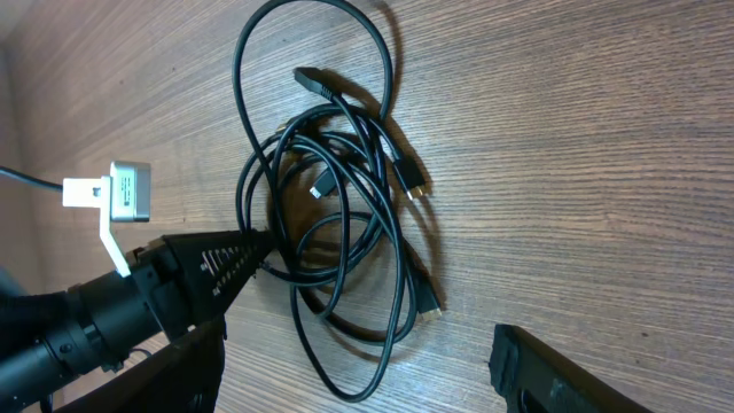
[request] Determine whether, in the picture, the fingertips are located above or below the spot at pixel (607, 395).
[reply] Above
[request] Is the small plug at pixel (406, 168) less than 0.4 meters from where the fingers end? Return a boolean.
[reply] True
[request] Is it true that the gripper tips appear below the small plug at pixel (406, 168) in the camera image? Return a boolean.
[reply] True
